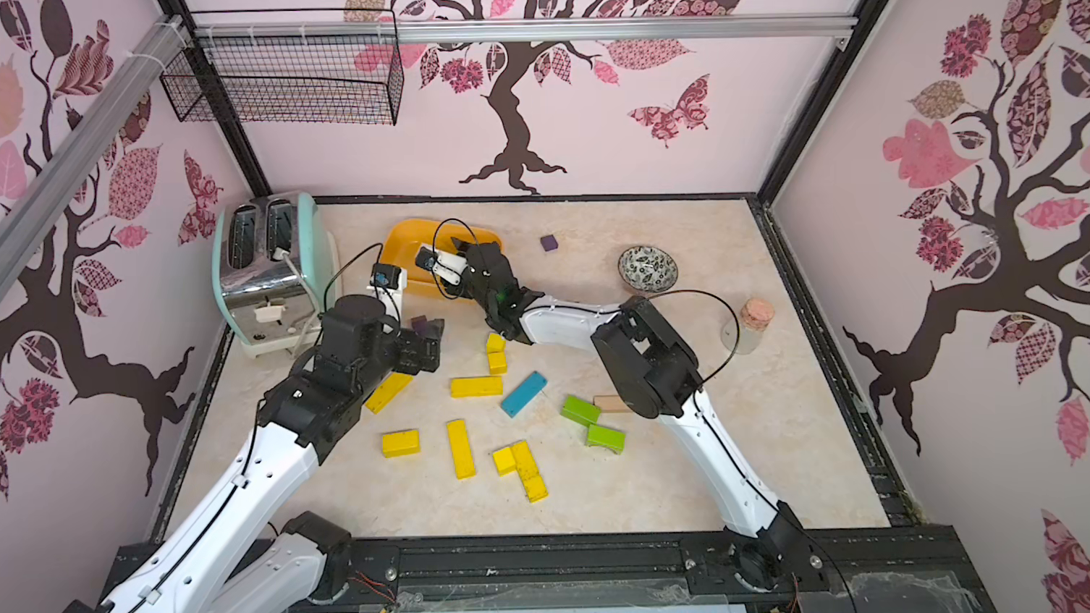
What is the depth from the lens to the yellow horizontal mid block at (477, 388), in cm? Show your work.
Actual size ≈ 9.6 cm
Opposite edges: (450, 388), (504, 388)
Apparent size = 504 - 450 = 54 px
Focal length ≈ 530 px
Distance from the camera = focal length · actual size / apparent size = 530 · 9.6 / 54 = 94.2 cm
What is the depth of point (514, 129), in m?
1.15
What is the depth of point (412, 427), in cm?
89.2
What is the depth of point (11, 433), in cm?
61.2
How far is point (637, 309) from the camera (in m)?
0.66
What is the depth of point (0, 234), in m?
0.58
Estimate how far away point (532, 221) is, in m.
1.21
